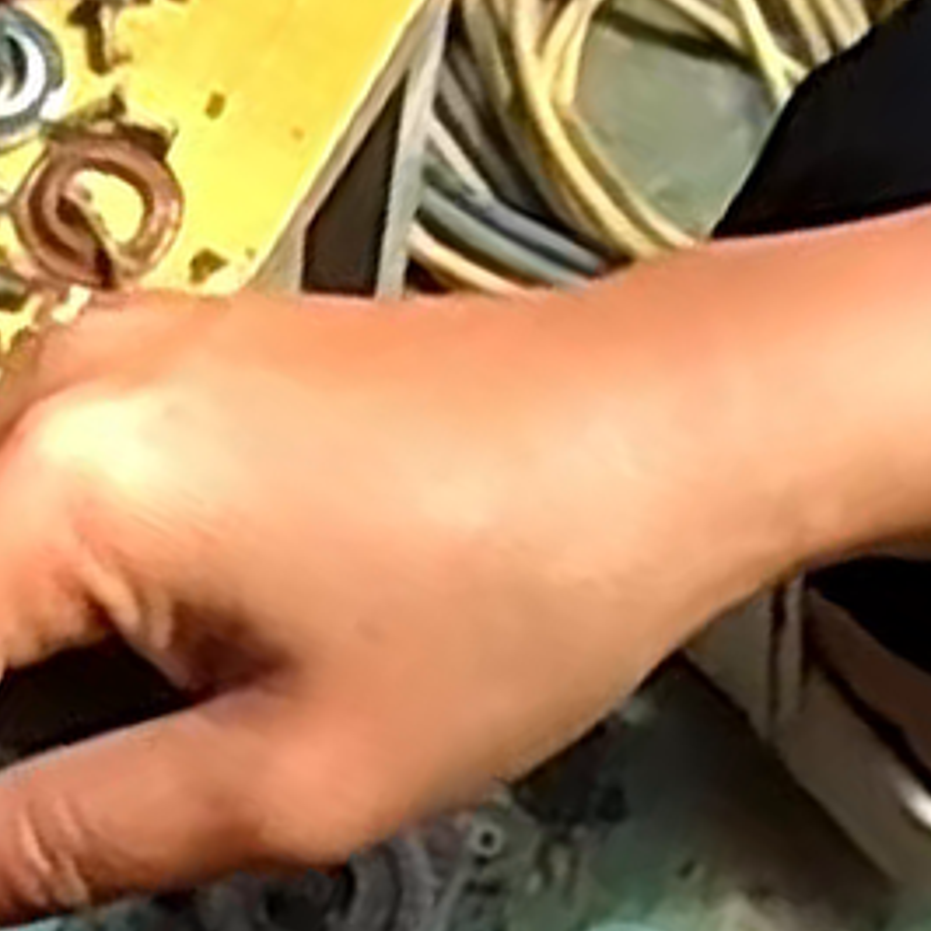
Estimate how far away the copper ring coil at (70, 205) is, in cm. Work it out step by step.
Edges: (11, 206), (184, 206)
True span ≈ 3.6 cm
Apparent span = 184 - 11 = 173 px
Focal length ≈ 2480 px
Distance = focal length × true span / apparent span = 2480 × 3.6 / 173 = 51.6 cm
